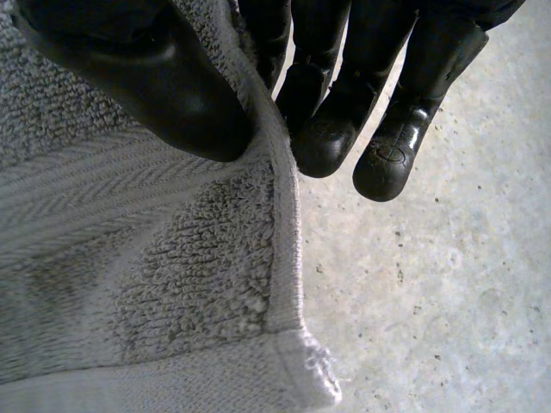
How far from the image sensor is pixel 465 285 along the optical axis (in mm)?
654

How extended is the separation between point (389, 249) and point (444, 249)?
12.2 cm

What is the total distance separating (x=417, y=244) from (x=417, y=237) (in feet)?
0.050

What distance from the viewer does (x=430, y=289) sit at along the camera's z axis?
0.634 metres

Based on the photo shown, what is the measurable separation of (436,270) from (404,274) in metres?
0.071

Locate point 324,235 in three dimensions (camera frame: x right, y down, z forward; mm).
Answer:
(91, 56, 600)

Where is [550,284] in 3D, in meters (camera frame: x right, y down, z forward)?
(0.585, 0.170, 0.706)

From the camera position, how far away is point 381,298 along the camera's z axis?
0.607 metres

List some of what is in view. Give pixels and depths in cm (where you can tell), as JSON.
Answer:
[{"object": "towel", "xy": [145, 258]}, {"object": "speckled pale floor", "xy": [448, 283], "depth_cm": 64.6}]

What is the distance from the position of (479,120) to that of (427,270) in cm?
36.5

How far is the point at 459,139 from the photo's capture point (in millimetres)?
716

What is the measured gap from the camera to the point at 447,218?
2.211 feet

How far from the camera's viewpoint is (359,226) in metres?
0.622

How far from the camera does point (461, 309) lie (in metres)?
0.642

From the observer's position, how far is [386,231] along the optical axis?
2.083 feet
